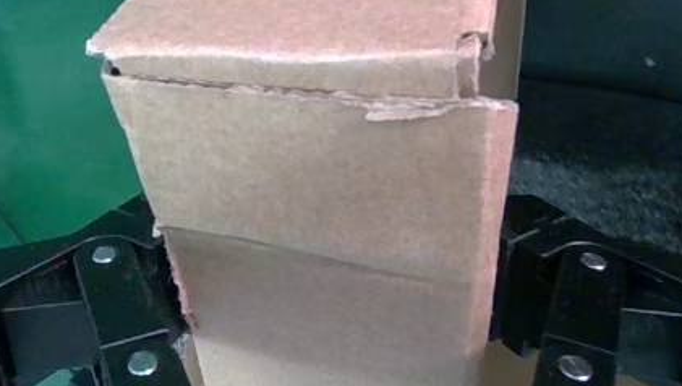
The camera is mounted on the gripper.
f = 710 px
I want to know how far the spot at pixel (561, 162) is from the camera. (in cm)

32.6 centimetres

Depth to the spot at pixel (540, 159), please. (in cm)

32.9 centimetres

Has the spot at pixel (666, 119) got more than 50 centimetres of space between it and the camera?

No

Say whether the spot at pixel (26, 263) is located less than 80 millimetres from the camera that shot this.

No

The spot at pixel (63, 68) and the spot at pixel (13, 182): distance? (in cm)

42.6 centimetres

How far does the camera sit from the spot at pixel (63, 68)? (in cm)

140.4 centimetres

